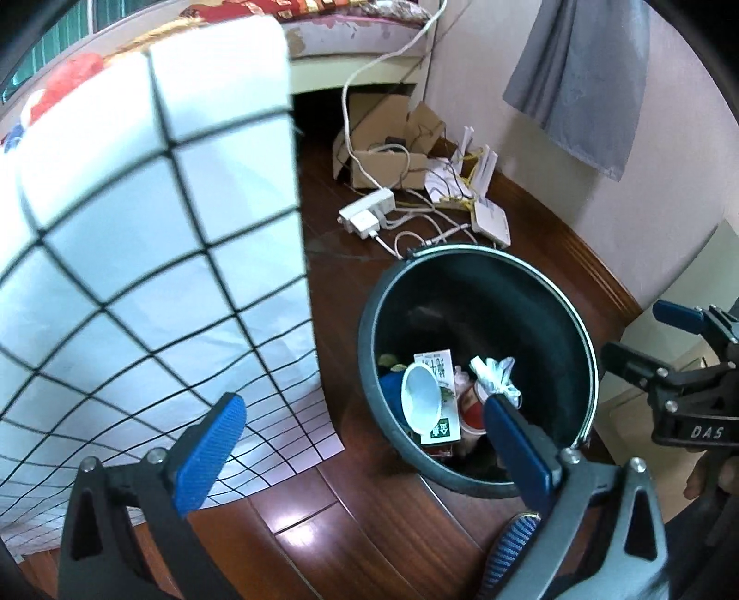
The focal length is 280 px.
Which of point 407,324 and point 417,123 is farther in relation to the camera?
point 417,123

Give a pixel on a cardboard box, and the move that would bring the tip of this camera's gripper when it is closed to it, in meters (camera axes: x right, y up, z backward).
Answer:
[384, 161], offset (0.055, 0.417, -0.502)

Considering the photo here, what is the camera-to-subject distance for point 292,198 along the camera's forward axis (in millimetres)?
94

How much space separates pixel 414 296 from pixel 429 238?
0.359 m

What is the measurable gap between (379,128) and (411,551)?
104.5 cm

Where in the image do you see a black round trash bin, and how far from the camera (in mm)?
(573, 318), 237 mm

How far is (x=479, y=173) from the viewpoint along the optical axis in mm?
637

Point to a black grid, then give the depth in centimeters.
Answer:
(139, 277), 7.2 centimeters

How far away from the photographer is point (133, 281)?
71 mm

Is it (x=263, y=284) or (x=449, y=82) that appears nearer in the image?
(x=263, y=284)

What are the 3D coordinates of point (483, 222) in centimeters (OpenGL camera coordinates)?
(28.8, 21.7, -60.0)

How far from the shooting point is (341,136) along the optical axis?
2.309ft

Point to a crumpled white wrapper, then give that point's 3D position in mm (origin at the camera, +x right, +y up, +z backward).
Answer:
[494, 374], at (162, -74, -313)

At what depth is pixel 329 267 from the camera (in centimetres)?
56.3

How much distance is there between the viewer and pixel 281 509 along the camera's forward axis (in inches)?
13.19

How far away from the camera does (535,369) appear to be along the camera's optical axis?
296mm

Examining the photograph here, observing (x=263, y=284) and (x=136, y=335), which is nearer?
(x=136, y=335)

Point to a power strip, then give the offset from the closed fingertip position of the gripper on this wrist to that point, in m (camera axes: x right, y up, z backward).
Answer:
(365, 214), offset (0.007, 0.246, -0.445)

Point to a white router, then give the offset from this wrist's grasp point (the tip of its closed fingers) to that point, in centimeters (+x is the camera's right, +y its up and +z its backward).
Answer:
[492, 217], offset (32.7, 27.8, -49.4)

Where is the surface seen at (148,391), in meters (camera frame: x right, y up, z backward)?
(-0.111, -0.040, -0.112)

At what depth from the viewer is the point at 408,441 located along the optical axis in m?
0.176

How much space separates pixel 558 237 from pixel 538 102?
37.8 centimetres

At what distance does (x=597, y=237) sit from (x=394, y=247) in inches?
21.93
